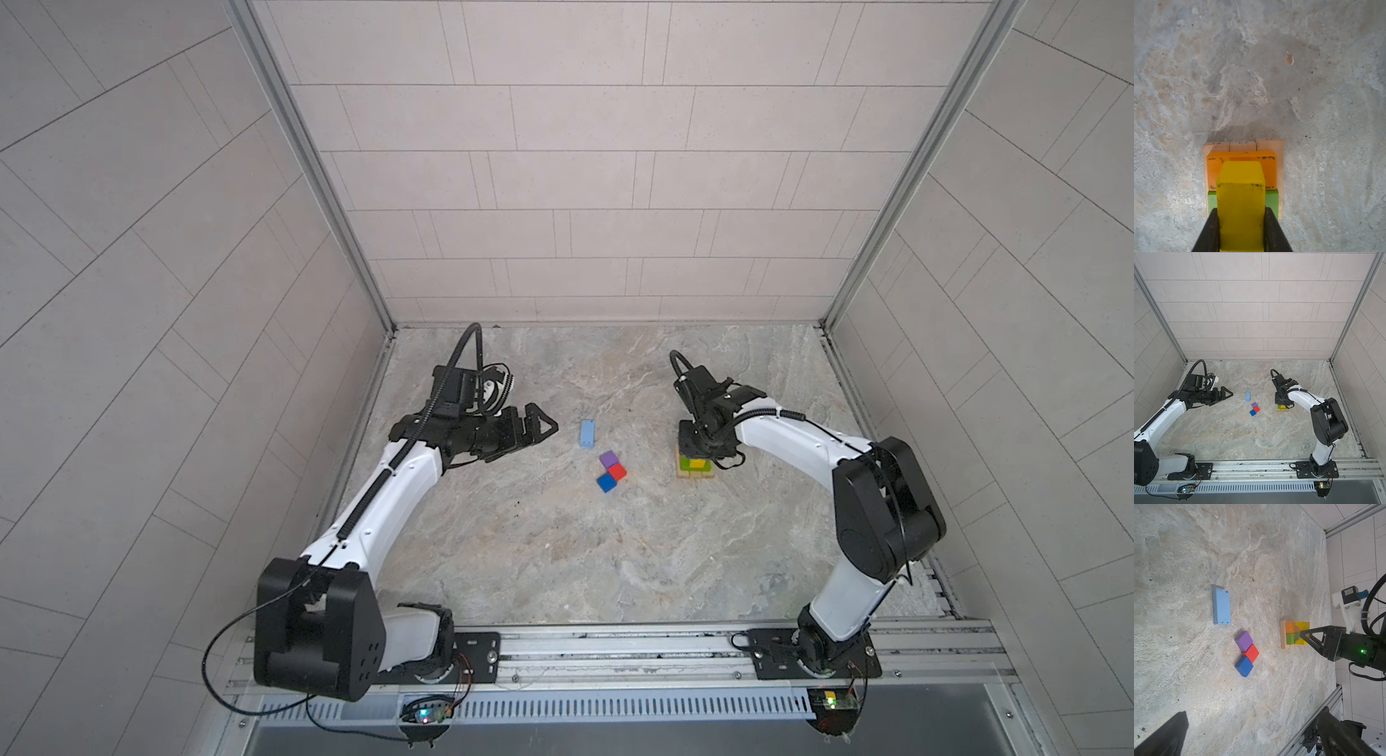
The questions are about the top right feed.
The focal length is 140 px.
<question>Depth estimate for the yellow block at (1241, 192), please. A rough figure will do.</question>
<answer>About 8 centimetres from the camera.</answer>
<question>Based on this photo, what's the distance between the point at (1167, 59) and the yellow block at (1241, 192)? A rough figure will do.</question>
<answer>~13 centimetres</answer>
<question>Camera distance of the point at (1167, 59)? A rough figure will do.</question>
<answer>The point at (1167, 59) sits about 13 centimetres away.</answer>
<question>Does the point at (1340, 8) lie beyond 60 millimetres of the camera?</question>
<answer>yep</answer>
